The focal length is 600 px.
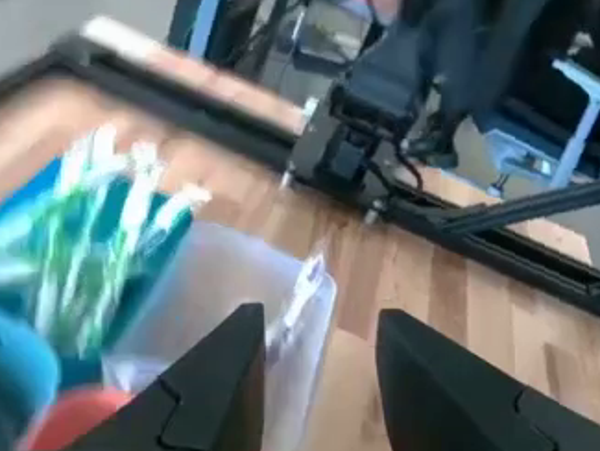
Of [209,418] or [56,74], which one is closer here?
[209,418]

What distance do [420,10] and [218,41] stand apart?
182.0cm

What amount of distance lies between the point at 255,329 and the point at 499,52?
16.6 centimetres

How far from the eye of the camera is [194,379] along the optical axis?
0.075 metres

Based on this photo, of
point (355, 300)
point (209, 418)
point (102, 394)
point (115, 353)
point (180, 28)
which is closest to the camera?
point (209, 418)

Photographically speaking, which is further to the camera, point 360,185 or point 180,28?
point 180,28

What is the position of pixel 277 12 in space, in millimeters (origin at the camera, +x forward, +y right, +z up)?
(2855, -109, 1010)

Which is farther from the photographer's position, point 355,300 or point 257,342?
point 355,300

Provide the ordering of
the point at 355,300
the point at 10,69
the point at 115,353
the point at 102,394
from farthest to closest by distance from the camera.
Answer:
1. the point at 10,69
2. the point at 355,300
3. the point at 115,353
4. the point at 102,394

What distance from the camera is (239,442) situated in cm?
7.3

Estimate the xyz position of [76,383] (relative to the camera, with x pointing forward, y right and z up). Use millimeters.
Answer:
(350, -135, -95)

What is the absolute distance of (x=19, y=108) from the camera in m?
0.635

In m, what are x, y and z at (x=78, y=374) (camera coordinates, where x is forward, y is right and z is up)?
(0.355, -0.135, -0.090)

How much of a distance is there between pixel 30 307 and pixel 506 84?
0.327 metres

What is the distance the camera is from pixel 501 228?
30.47 inches

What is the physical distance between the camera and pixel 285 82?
2.802 metres

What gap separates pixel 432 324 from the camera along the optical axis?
609 millimetres

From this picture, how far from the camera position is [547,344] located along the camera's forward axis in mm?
652

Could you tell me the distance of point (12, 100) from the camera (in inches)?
25.32

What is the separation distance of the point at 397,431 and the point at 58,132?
61.7 centimetres

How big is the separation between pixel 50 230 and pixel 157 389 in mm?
398

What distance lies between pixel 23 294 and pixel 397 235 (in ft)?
1.437

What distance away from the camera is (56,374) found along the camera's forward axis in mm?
327
